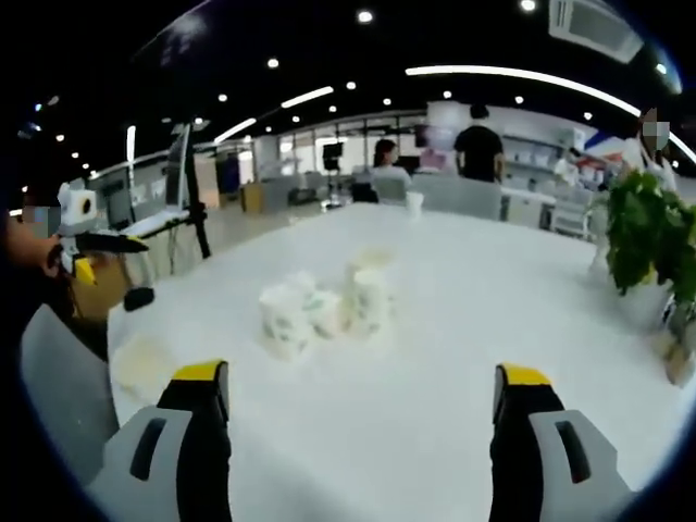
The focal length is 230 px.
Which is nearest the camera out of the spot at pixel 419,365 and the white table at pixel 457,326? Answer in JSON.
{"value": "spot at pixel 419,365"}
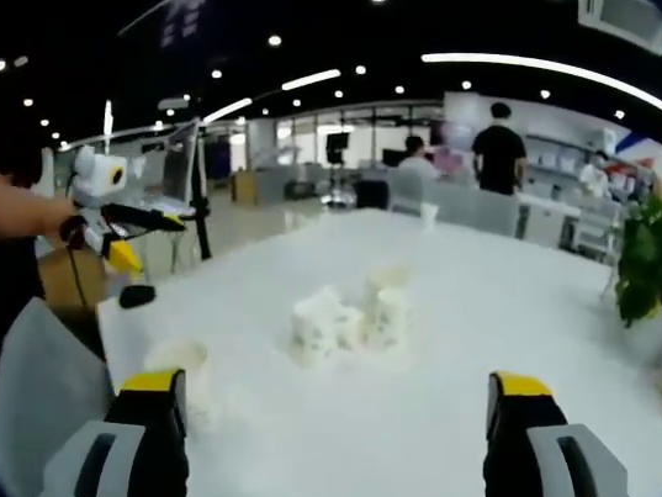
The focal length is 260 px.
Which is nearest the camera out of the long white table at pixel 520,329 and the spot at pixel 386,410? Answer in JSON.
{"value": "spot at pixel 386,410"}
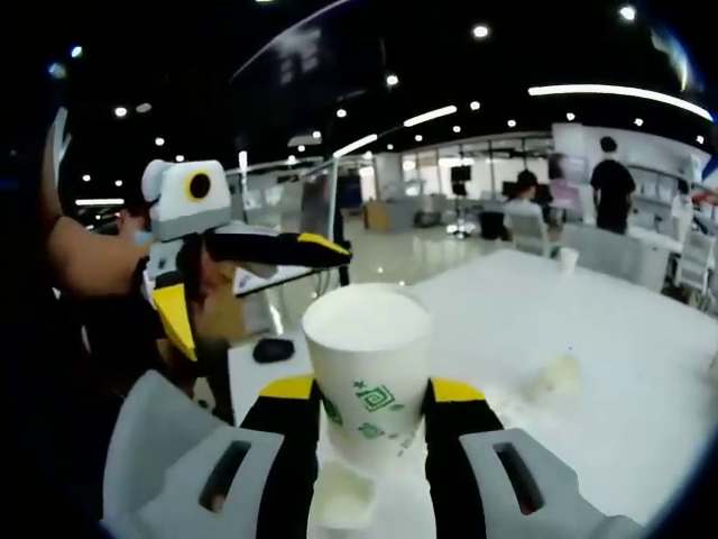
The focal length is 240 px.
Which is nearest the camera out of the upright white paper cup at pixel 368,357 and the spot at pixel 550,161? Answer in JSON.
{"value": "upright white paper cup at pixel 368,357"}
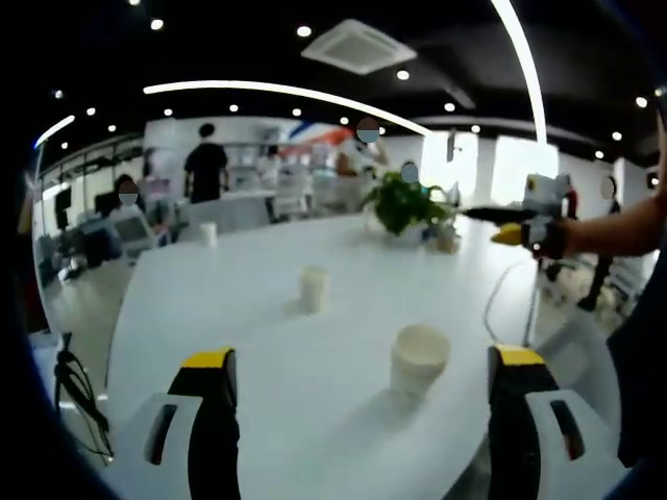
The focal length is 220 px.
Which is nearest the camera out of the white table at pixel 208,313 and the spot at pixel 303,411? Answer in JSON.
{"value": "spot at pixel 303,411"}
